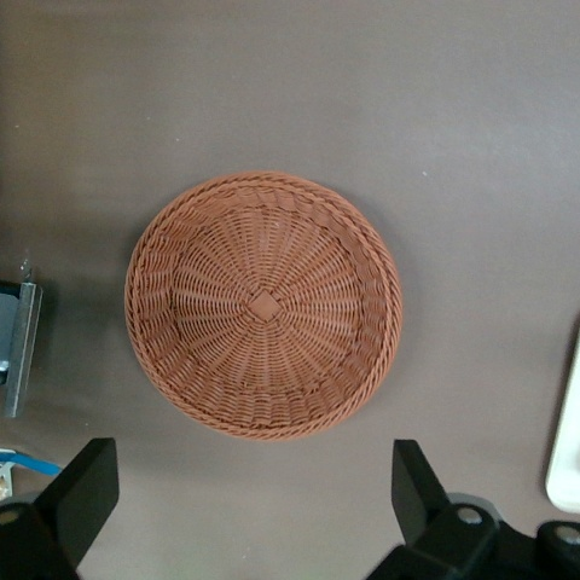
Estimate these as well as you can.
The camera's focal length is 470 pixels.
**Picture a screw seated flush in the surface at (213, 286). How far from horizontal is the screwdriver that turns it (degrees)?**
87

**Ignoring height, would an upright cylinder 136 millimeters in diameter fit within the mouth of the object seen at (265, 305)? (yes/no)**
yes

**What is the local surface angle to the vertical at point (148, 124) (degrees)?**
90

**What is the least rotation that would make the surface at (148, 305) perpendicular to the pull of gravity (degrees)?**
57

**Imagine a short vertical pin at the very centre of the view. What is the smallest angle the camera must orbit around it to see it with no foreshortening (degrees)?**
75

